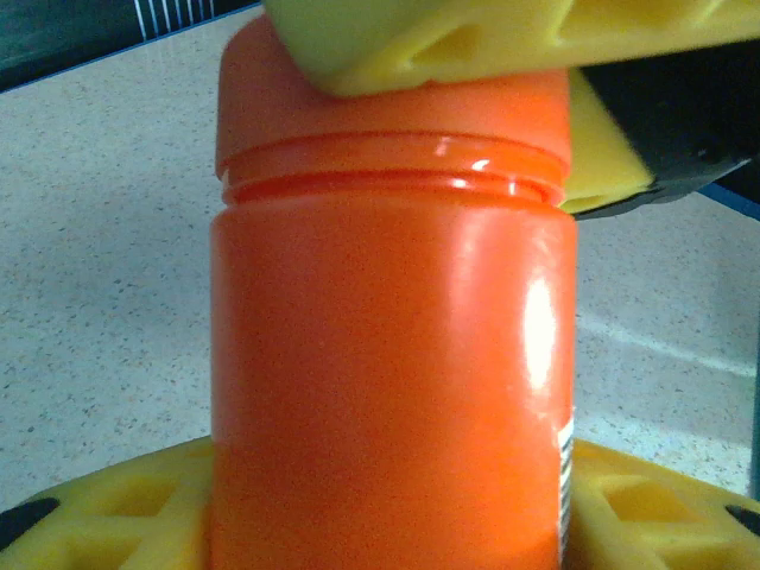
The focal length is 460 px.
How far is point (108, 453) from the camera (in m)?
0.26
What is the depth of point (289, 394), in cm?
5.0
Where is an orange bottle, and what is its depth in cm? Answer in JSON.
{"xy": [394, 242], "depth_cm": 4.6}
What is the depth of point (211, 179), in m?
0.41
